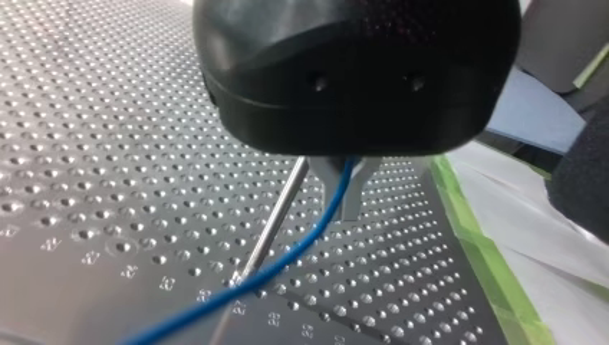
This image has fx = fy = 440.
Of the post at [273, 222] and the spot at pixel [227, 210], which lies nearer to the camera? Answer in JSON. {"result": "post at [273, 222]"}
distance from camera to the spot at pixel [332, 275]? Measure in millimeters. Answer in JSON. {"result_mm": 294}
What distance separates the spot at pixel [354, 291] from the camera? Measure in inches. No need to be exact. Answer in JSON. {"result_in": 11}
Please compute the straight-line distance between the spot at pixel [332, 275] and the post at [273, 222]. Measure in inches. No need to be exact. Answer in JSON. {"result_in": 3}
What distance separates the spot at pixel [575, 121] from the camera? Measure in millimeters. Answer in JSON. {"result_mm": 1089}
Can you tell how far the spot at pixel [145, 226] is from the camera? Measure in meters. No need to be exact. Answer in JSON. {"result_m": 0.26}
